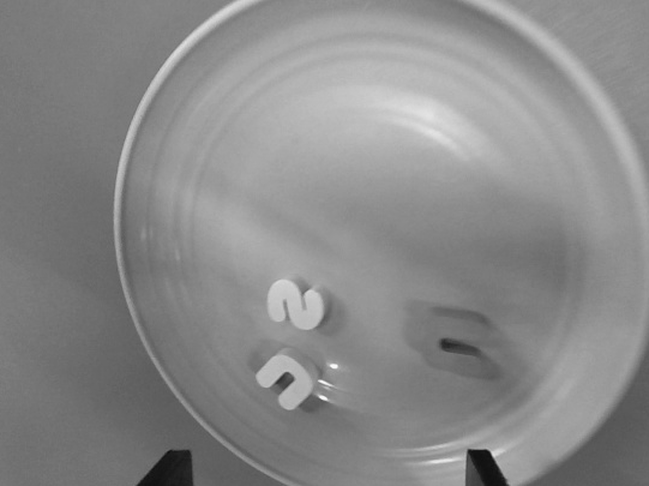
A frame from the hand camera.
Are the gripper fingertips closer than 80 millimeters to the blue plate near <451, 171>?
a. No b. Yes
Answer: a
